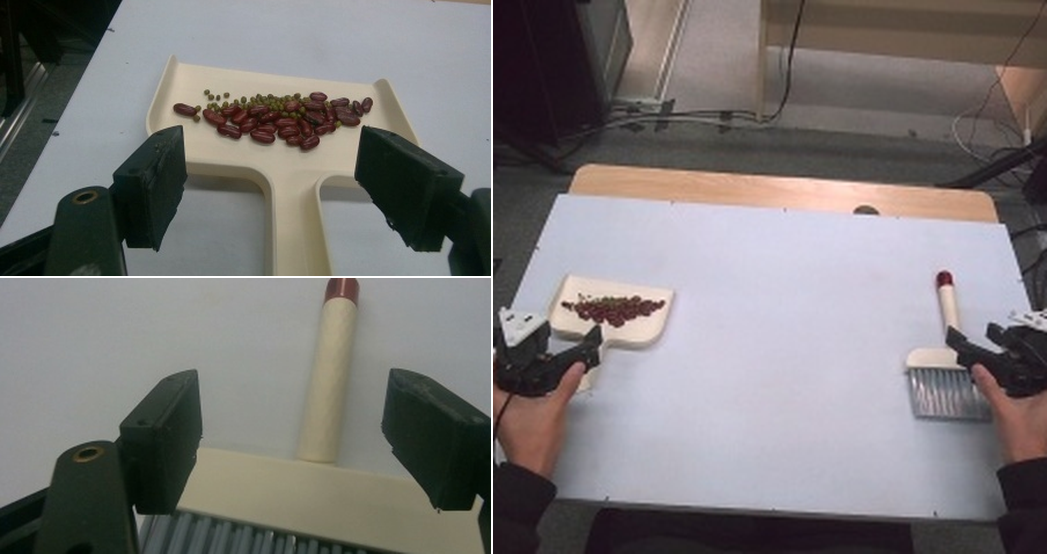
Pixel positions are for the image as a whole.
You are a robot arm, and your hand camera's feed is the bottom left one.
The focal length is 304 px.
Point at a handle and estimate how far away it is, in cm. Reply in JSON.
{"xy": [332, 386], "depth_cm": 18.6}
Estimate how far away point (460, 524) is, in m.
0.137
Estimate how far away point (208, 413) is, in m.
0.190
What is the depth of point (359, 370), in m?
0.193
